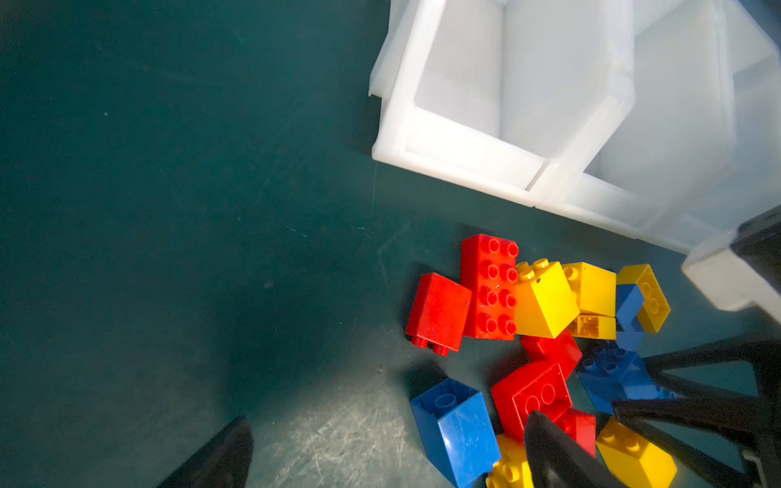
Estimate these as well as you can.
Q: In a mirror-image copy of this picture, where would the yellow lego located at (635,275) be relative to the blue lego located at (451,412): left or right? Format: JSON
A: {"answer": "left"}
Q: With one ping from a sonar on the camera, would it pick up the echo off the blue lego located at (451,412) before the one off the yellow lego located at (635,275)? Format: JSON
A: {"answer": "yes"}
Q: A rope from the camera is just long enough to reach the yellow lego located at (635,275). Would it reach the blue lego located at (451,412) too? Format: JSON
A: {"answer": "yes"}
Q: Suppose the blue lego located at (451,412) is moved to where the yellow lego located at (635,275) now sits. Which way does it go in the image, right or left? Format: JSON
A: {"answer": "right"}
